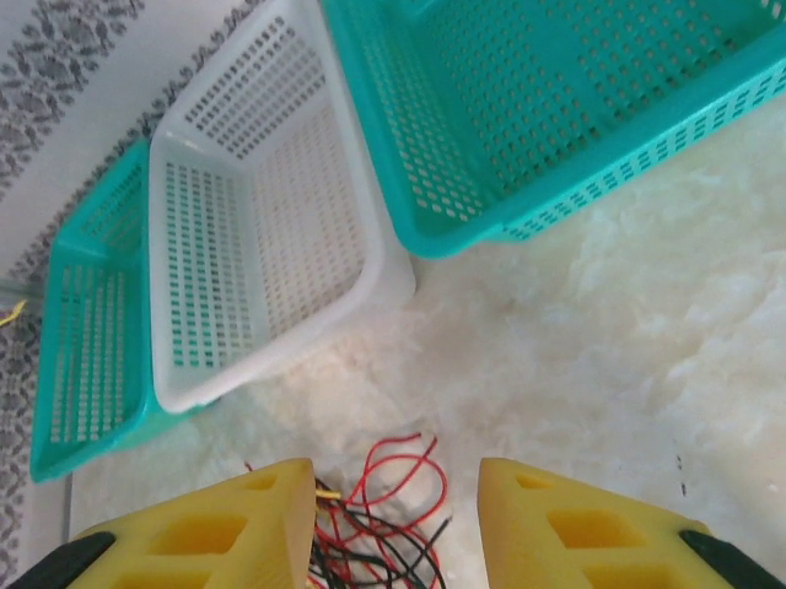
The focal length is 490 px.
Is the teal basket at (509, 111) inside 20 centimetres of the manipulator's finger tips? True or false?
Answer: False
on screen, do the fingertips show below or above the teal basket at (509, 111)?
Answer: Below
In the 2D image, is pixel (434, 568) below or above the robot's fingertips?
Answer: Below
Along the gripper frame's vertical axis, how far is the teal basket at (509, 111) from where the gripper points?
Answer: Up 4.1 centimetres
